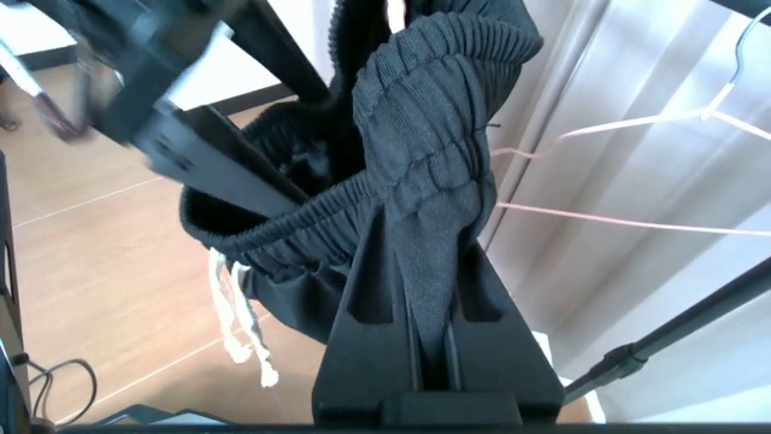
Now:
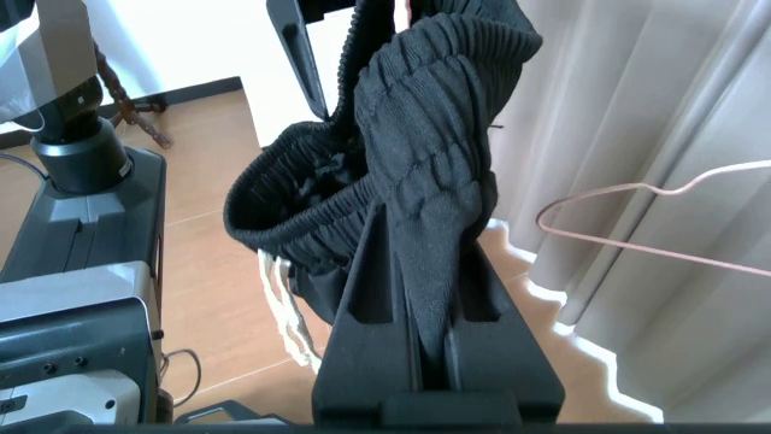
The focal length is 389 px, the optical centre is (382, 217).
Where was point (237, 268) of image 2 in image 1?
[129, 260]
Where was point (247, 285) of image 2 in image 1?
[141, 278]
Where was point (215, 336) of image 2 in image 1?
[108, 339]
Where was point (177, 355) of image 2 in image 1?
[63, 367]
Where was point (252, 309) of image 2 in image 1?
[150, 303]
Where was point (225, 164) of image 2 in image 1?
[97, 145]
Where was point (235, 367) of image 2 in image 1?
[137, 368]
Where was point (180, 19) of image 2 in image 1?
out of view
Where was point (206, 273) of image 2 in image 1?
[89, 271]
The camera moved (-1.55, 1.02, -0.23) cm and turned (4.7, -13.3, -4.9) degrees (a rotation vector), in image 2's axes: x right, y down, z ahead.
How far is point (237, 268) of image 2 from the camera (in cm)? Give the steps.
Match in image 1: (129, 260)
Lens distortion: small
With the camera's turn undone = (129, 260) rotated by (-4.7, 13.3, 4.9) degrees = (237, 270)
Parallax in y = 270 - 268 = 2 px, too small to triangulate
Depth ≈ 153.7 cm
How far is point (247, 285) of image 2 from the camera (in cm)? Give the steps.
Match in image 1: (141, 278)
Lens distortion: small
With the camera's turn undone = (141, 278) rotated by (-4.7, 13.3, 4.9) degrees = (245, 288)
Parallax in y = 288 - 285 = 3 px, too small to triangulate
Depth ≈ 148.4 cm
